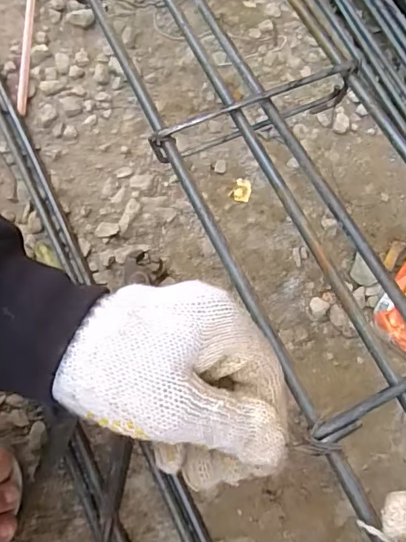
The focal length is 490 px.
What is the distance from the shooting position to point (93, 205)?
47.7 centimetres

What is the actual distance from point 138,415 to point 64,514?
24.5cm

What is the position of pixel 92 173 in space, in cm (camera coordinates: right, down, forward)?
(-10.7, -9.8, 48.8)

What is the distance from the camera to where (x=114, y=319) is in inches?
8.77

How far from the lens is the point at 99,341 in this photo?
217mm

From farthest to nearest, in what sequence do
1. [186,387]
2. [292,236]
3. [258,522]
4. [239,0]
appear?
[239,0] → [292,236] → [258,522] → [186,387]

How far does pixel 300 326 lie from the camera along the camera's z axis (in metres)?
0.443

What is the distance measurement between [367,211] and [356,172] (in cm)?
4.3

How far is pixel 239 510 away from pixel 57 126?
38.8 cm

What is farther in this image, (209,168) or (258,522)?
(209,168)

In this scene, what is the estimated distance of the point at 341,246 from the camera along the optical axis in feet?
1.511

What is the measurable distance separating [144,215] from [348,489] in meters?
0.301

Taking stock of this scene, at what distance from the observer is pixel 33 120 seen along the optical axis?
50.6 centimetres

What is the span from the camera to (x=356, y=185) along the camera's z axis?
1.550 feet

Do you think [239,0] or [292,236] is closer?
[292,236]

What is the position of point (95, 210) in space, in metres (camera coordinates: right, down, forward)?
(-0.100, -0.060, 0.476)

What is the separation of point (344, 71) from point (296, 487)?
0.318m

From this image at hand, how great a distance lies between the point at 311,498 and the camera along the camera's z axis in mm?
404

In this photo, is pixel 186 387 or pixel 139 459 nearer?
pixel 186 387

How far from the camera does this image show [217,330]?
0.231 metres

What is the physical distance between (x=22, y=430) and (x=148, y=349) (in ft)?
0.826

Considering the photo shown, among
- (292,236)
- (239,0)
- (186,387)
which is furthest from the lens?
(239,0)

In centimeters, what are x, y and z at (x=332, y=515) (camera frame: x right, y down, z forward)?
(10.4, 18.8, 40.1)
